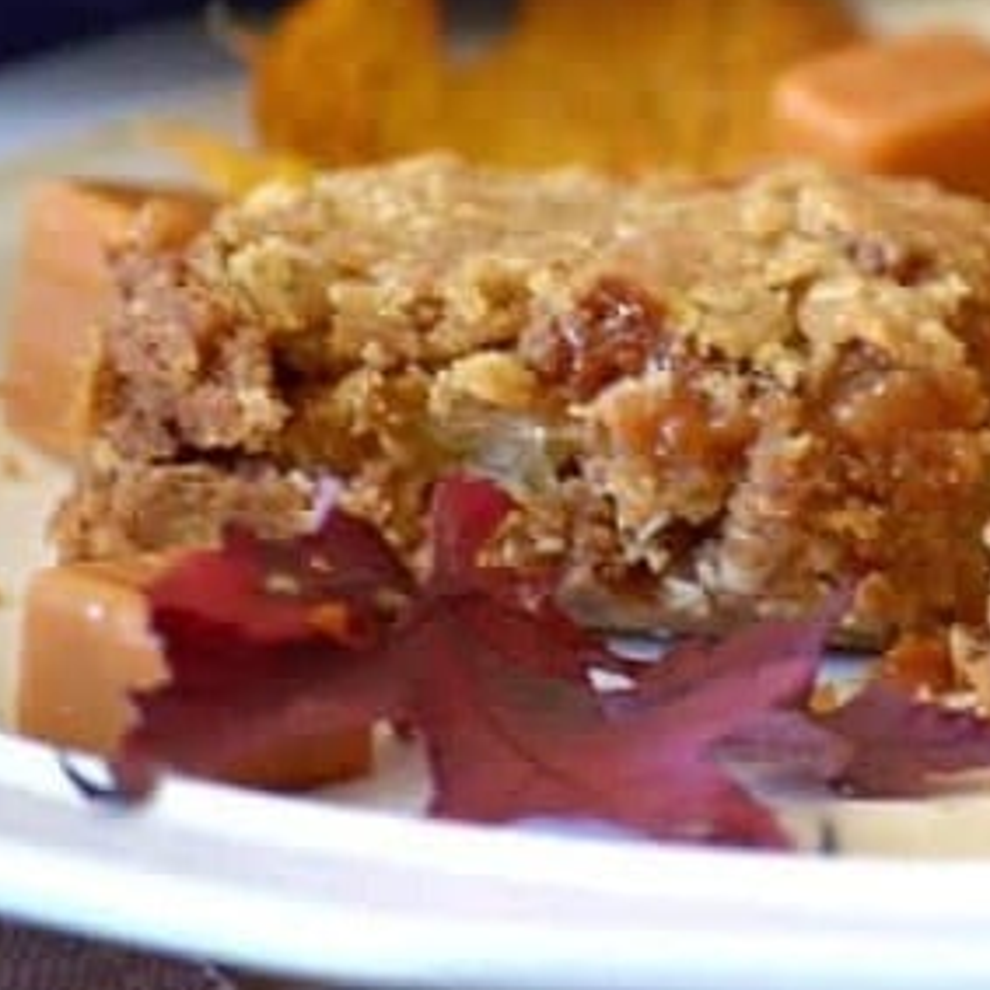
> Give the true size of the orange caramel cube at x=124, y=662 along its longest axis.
~2.4 cm.
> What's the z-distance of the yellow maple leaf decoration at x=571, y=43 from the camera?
~52.0 cm.
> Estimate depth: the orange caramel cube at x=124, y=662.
~38.3 cm.
